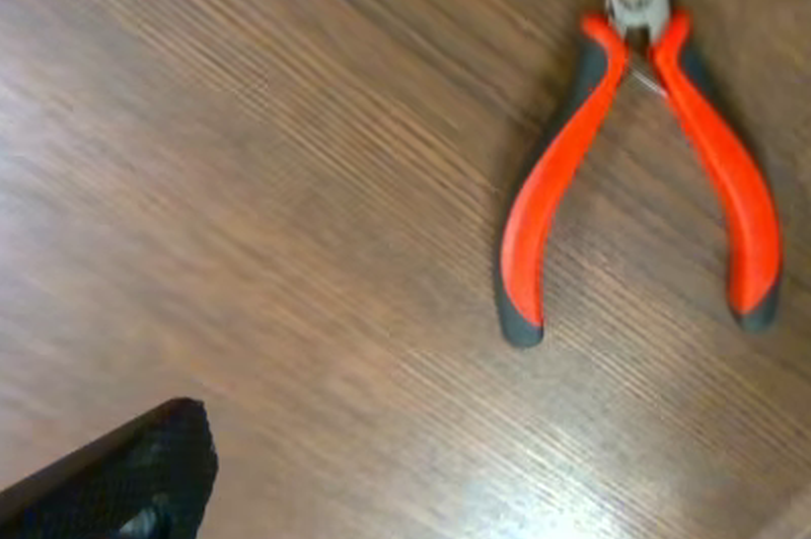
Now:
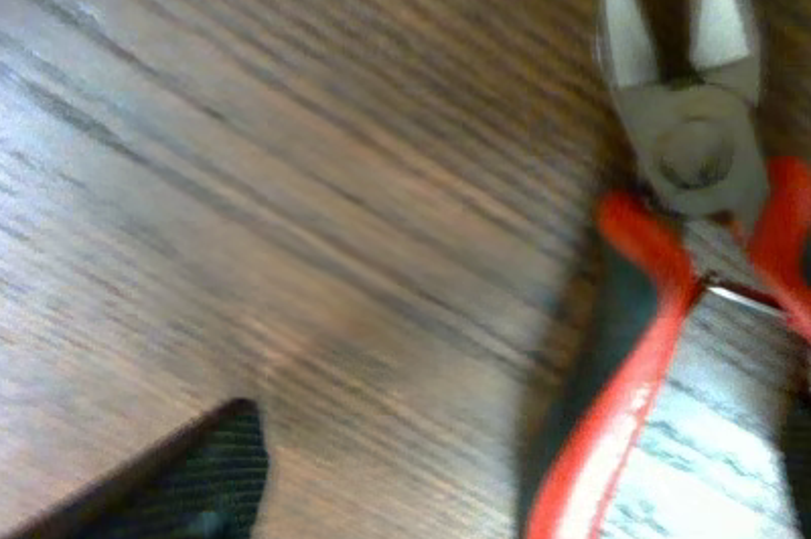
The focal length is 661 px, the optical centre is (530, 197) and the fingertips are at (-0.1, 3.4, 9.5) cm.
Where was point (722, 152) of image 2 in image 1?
out of view
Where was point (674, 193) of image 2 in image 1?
[623, 10]
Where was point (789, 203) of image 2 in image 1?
[677, 28]
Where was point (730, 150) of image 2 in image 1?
out of view
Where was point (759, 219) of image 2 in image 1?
[663, 26]
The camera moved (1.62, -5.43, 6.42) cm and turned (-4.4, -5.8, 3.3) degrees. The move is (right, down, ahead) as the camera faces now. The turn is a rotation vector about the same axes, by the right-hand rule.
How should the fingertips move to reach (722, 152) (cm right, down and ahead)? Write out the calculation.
Same point in image 1: out of view, so can't triangulate
Depth ≈ 7.5 cm
Right of the camera = (x - centre x) * depth / focal length = (722 - 530) * 7.5 / 661 = 2.2 cm
Down from the camera = (y - centre y) * depth / focal length = (152 - 197) * 7.5 / 661 = -0.5 cm
From the fingertips = (right, down, depth) - fingertips = (2.2, -0.5, 7.5) - (-0.1, 3.4, 9.5) = (2.3, -3.9, -2.0) cm
If I closed now, would that point be between the fingertips? no
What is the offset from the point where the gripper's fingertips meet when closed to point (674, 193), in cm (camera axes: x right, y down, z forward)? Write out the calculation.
Same point in image 1: (623, 10)
Lens distortion: small
Without the rotation = (623, 10) rotated by (4.4, 5.8, -3.3) degrees = (683, -58)
Shift in y = -58 - 193 = -251 px
Pixels from centre = -58 - 197 = -255 px
Depth = (focal length * move down - pixels from centre * move ahead) / shift = (661 * (-5.43) - (-255) * 6.42) / (-251) = (-3589.23 - (-1637.1)) / (-251) = -1952.13 / (-251) = 7.8 cm
Right of the camera = (x - centre x) * depth / focal length = (674 - 530) * 7.8 / 661 = 1.7 cm
Down from the camera = (y - centre y) * depth / focal length = (193 - 197) * 7.8 / 661 = 0.0 cm
From the fingertips = (right, down, depth) - fingertips = (1.7, 0.0, 7.8) - (-0.1, 3.4, 9.5) = (1.8, -3.4, -1.7) cm
If I closed now, would that point be between the fingertips? no
